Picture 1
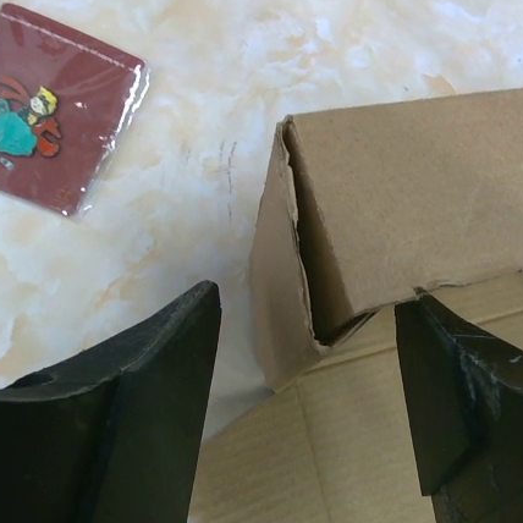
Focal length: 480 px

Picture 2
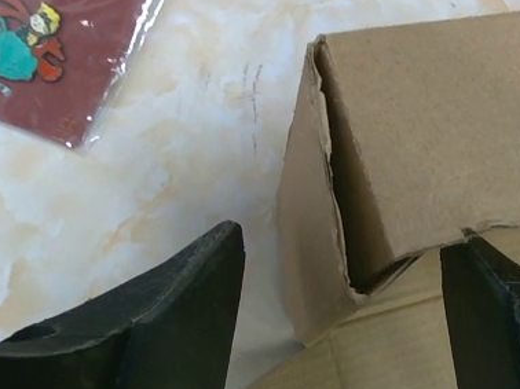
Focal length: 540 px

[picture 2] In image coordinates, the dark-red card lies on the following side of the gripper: left.
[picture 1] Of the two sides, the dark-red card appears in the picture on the left.
